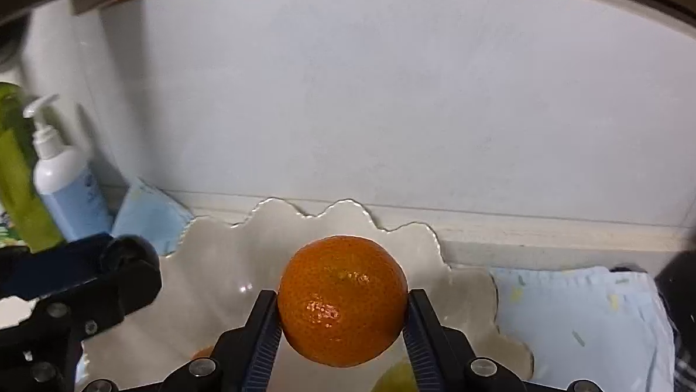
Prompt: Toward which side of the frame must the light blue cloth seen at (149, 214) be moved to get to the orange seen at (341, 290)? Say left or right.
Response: right

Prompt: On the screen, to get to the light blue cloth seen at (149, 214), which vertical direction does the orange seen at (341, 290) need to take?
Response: up

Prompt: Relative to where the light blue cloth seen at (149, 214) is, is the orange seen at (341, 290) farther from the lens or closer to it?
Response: closer

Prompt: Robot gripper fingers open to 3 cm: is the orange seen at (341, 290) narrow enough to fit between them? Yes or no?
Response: no

